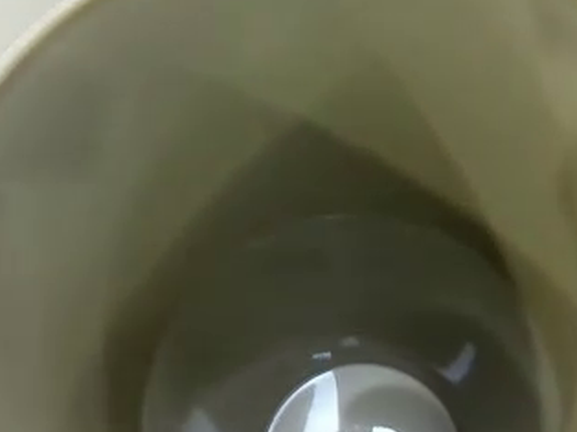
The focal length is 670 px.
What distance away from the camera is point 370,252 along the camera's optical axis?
14.1cm

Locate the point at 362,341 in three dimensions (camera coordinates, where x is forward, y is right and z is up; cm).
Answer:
(14.5, 1.6, -2.8)

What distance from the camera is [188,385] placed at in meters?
0.138

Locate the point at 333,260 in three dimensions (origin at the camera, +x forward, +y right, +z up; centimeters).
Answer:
(14.3, 1.0, -0.9)

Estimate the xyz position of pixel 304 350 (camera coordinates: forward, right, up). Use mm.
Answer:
(145, 3, -30)

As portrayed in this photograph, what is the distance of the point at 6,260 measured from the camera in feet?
0.314

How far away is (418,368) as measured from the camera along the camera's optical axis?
142 millimetres

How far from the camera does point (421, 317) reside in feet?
0.460

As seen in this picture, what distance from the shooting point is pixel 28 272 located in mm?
101

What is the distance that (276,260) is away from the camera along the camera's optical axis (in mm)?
143

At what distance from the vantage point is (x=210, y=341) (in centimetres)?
14.1

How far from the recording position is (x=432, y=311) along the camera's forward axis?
13.9 centimetres
